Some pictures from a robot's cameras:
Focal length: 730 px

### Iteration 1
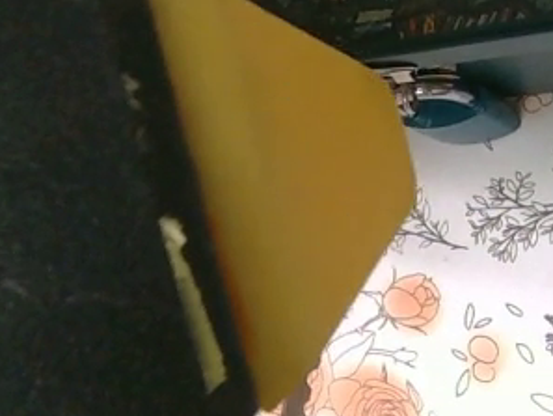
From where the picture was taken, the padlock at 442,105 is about 18.5 cm away.

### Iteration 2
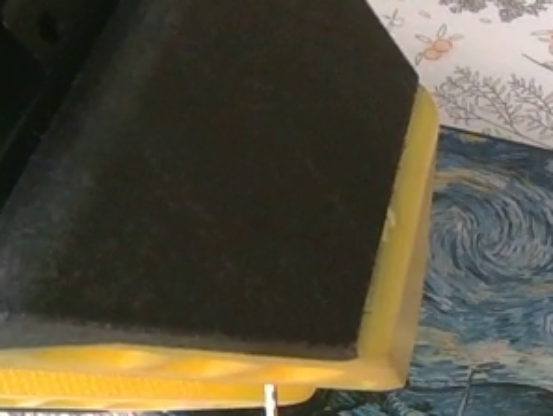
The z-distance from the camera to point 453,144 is 24.6 cm.
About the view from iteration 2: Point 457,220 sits 22.8 cm from the camera.
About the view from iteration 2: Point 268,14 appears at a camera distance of 7.5 cm.
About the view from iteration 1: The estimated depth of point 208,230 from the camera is 5.4 cm.
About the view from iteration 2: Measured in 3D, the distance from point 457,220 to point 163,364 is 17.5 cm.
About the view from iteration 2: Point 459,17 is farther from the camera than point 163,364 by 32.7 cm.
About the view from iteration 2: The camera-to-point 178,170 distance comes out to 6.4 cm.
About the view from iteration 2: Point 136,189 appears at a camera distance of 6.1 cm.
